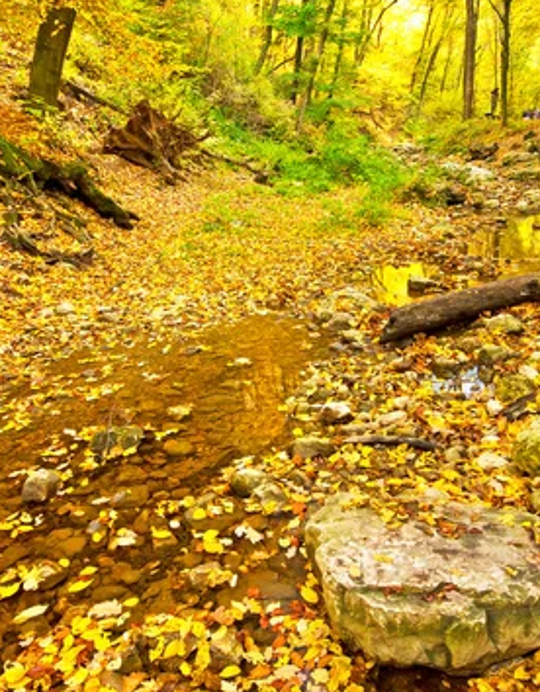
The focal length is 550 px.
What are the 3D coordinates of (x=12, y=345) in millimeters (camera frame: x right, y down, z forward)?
(-2981, 30, 6480)

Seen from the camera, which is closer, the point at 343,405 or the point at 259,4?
the point at 343,405

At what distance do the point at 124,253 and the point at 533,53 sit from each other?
168ft

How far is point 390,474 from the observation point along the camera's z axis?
3894 millimetres

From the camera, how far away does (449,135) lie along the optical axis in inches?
1201

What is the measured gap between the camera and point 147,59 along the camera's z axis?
43.5 ft

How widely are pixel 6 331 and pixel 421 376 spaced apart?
16.0ft

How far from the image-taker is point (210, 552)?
3.33 metres

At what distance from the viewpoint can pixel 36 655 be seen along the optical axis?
2628 millimetres

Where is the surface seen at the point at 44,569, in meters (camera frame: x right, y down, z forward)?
(-1.38, 1.38, 3.23)

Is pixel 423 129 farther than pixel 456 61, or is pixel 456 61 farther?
pixel 456 61

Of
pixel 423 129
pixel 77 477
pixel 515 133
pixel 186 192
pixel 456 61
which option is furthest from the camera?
pixel 456 61

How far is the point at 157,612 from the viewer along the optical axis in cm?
289

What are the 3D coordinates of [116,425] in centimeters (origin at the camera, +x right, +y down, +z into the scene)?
(-137, 73, 486)

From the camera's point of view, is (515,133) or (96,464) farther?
(515,133)

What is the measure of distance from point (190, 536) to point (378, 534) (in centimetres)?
127

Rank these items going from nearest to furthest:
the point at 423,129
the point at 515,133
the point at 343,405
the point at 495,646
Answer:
the point at 495,646 → the point at 343,405 → the point at 515,133 → the point at 423,129

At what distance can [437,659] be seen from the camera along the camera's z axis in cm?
235

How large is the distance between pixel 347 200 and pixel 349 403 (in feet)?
44.3

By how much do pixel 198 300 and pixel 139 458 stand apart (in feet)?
14.4

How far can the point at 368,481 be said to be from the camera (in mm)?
3817

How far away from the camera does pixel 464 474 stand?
379 cm

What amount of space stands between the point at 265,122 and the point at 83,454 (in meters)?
22.7
